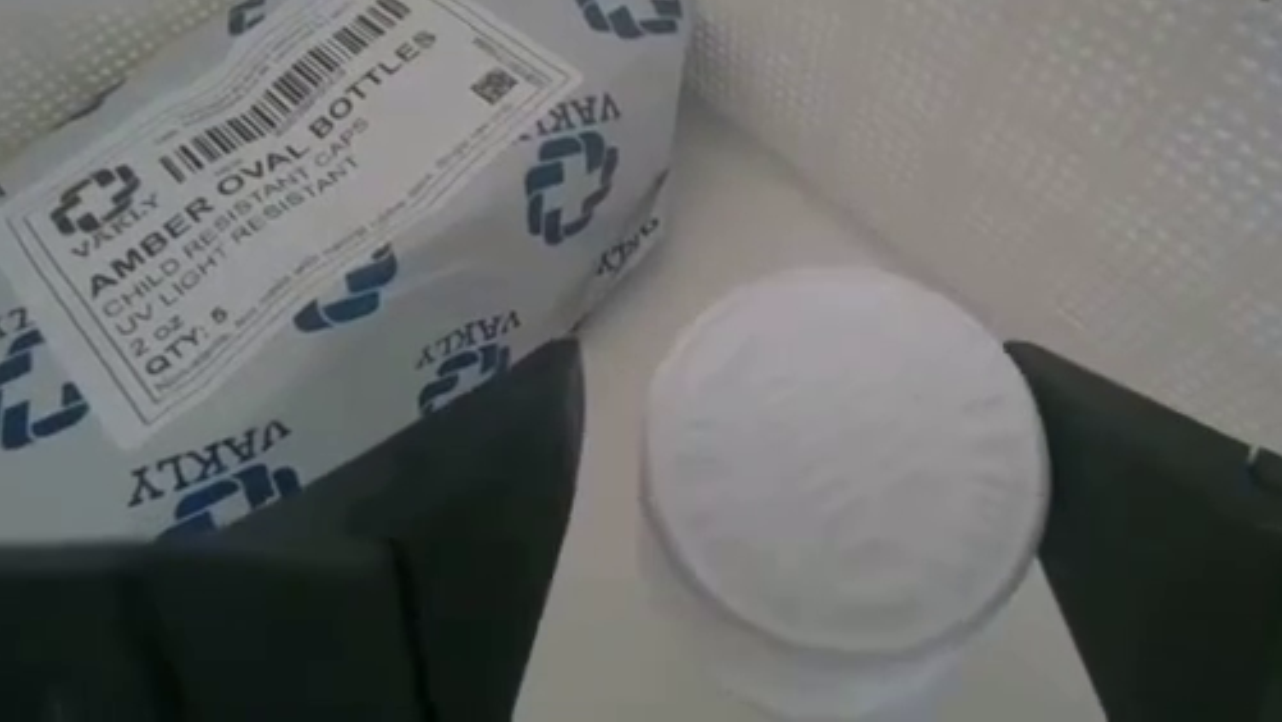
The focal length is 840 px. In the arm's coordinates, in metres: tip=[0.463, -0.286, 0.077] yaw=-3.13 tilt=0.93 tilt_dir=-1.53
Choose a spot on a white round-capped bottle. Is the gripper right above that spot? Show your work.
White round-capped bottle: pixel (843, 467)
Spot straight below the gripper: (798, 402)
Gap right in the image ≈ 0.005 m
Gap up in the image ≈ -0.011 m
Image right, in the arm's axes = (cos(yaw), sin(yaw)) = (cos(-3.13), sin(-3.13)) = (-1.000, -0.012)
Image up, in the arm's axes = (-sin(yaw), cos(yaw)) = (0.012, -1.000)
Move = gap right × image right + gap up × image up = 0.005 × (-1.000, -0.012) + (-0.011) × (0.012, -1.000) = (-0.005, 0.011) m
Target = tip + move = (0.463, -0.286) + (-0.005, 0.011) = (0.458, -0.275) m
Distance to move = √((-0.005)² + 0.011²) = 0.012 m
Lined up (within 0.02 m)? 0.012 < 0.02, so yes
